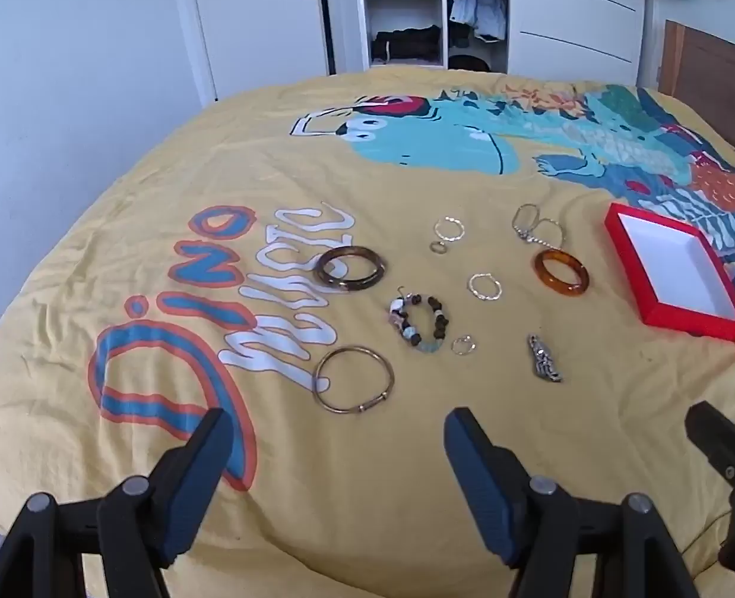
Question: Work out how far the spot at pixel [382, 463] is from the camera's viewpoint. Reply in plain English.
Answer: From the lens, the spot at pixel [382, 463] is about 0.254 meters away.

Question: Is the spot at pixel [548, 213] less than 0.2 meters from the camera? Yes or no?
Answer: no

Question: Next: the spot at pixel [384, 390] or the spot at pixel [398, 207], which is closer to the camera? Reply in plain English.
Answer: Out of the spot at pixel [384, 390] and the spot at pixel [398, 207], closest to the camera is the spot at pixel [384, 390].

